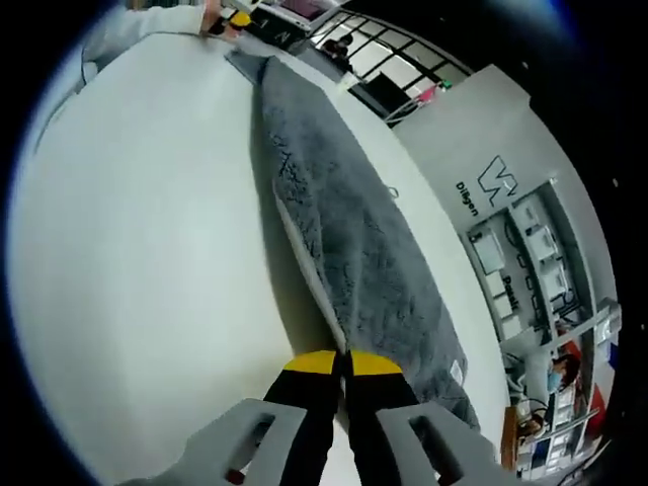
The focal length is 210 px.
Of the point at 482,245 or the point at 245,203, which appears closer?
the point at 245,203

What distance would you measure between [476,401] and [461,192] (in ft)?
8.44

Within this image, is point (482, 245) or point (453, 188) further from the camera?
point (453, 188)

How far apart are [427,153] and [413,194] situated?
2396 millimetres

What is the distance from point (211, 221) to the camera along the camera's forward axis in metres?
0.12

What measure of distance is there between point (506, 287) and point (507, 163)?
1.50m

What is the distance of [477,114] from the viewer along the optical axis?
1850 mm

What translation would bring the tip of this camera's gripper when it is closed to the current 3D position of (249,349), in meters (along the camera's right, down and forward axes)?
(-0.060, -0.001, -0.022)

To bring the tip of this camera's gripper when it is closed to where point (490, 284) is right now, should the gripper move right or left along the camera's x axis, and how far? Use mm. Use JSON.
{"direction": "right", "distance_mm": 1558}

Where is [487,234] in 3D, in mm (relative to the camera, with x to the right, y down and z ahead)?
(1552, -192, 1800)

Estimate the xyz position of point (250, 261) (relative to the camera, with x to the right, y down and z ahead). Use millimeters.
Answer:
(-57, 6, 136)

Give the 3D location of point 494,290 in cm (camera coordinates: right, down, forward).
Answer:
(162.0, 37.8, 173.5)

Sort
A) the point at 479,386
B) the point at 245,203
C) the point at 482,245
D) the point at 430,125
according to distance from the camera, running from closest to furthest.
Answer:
the point at 245,203 → the point at 479,386 → the point at 482,245 → the point at 430,125

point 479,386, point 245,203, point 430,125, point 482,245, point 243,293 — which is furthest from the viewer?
point 430,125

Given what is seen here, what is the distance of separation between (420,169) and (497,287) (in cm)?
174.1

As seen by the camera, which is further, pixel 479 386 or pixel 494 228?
pixel 494 228

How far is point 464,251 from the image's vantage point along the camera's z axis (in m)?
0.85

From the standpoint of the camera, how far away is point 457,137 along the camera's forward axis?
83.27 inches

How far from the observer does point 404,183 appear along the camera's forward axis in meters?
0.52

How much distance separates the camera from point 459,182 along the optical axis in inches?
88.89

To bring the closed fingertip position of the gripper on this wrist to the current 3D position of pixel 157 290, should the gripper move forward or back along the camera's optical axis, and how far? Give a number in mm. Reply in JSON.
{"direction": "back", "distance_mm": 46}

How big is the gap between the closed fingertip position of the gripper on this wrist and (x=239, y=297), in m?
0.07

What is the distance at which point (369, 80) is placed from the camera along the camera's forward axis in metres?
3.38

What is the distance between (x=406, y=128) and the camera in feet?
8.06

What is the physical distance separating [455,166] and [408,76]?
2340 mm

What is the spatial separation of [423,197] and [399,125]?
250.8 centimetres

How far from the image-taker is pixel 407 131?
2.46 meters
